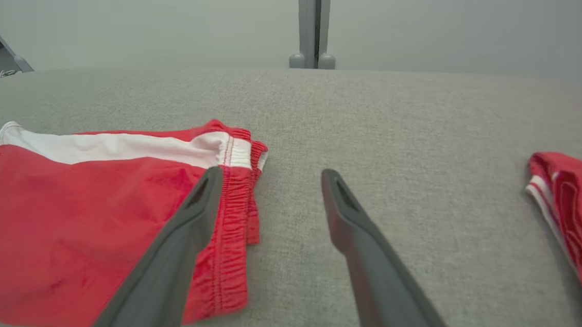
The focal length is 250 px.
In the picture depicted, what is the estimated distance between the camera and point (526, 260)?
162 millimetres

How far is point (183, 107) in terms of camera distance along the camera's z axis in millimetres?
282

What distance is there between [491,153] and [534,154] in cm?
2.8

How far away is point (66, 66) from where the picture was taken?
786mm

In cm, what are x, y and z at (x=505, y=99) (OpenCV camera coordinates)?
(23.1, -6.9, 28.0)

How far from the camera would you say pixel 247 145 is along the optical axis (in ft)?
0.559

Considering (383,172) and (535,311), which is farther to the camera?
(383,172)

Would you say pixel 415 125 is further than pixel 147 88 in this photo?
No

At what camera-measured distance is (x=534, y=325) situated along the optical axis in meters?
0.139

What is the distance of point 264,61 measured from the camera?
64.4 centimetres

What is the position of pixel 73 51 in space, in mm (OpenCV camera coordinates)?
(-687, -354, 734)

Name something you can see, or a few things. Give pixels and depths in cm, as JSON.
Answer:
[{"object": "waistband", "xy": [235, 221], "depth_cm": 14.4}]

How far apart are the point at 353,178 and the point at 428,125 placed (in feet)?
0.343

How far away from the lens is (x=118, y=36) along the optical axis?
664mm

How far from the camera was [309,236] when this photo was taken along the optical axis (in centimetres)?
17.4

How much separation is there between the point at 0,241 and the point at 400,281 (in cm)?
27.2

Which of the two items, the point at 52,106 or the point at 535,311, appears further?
the point at 52,106
